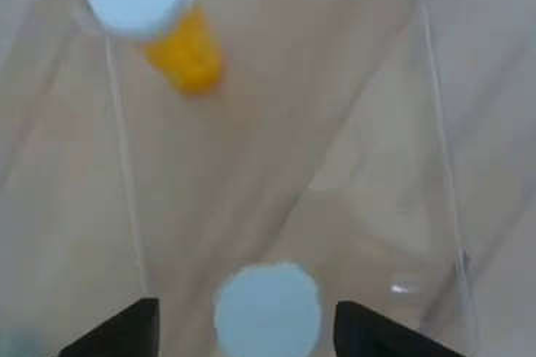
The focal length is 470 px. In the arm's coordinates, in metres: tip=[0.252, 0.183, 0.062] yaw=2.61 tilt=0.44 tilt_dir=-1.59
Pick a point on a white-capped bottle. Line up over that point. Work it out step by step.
White-capped bottle: at (268, 316)
Where the gripper would land: (258, 325)
Offset right in the picture ≈ 0.002 m
Offset up in the picture ≈ 0.002 m
Picture right, in the arm's axes = (cos(yaw), sin(yaw)) = (cos(2.61), sin(2.61)) = (-0.862, 0.507)
Picture up, in the arm's axes = (-sin(yaw), cos(yaw)) = (-0.507, -0.862)
Move = offset right × picture right + offset up × picture up = 0.002 × (-0.862, 0.507) + 0.002 × (-0.507, -0.862) = (-0.003, -0.001) m
New position = tip + move = (0.252, 0.183) + (-0.003, -0.001) = (0.249, 0.182) m
Distance to move = √((-0.003)² + (-0.001)²) = 0.003 m
Lined up before the move (within 0.02 m)? 0.003 < 0.02, so yes
